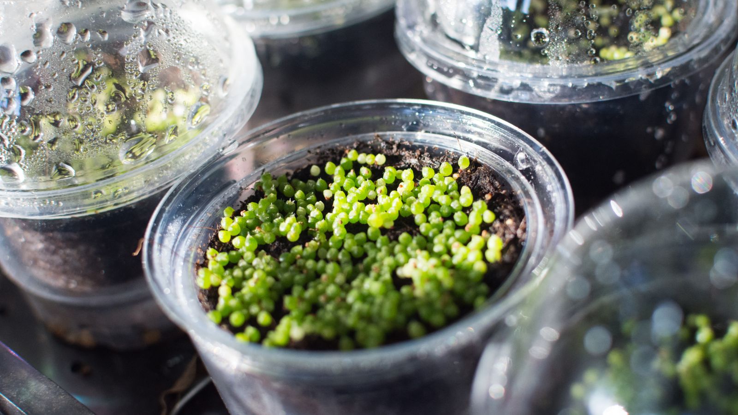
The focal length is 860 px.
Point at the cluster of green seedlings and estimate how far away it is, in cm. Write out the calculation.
Pixel: (351, 255)
Endpoints: (196, 280), (500, 238)
Span in pixels = √((500 - 196)² + (280 - 238)²) = 307 px
Real span ≈ 5.2 cm
Depth = focal length × real span / span in pixels = 860 × 5.2 / 307 = 14.6 cm
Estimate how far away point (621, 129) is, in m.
0.173
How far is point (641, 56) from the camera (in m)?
0.166
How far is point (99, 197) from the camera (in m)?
0.159
